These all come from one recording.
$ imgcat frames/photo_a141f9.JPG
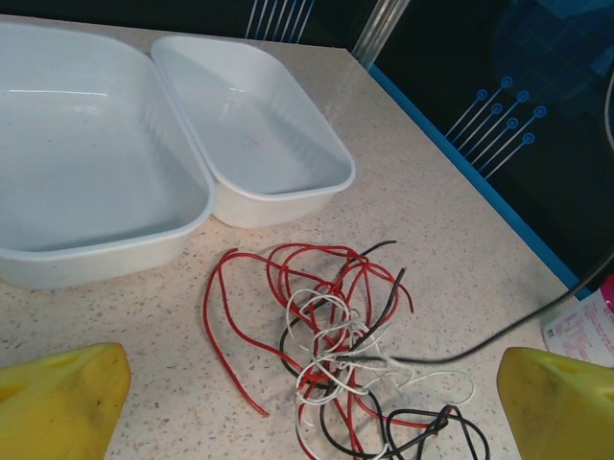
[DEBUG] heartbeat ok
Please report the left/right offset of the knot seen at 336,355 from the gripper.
Right 20 millimeters
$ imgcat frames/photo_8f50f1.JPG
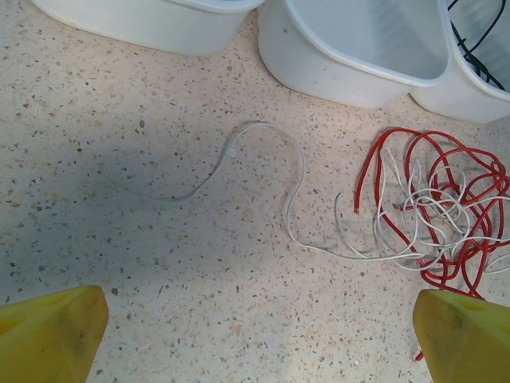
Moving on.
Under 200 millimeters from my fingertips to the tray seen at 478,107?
Nope
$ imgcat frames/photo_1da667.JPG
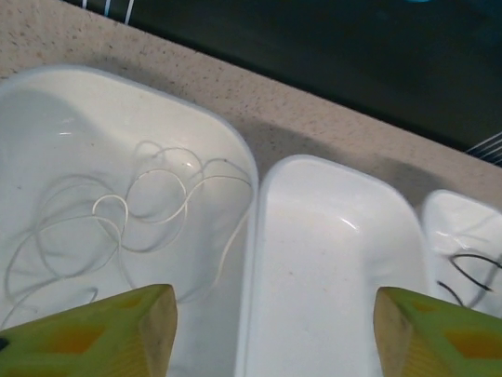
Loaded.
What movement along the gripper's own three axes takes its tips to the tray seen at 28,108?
Left 152 millimeters, up 8 millimeters, forward 144 millimeters
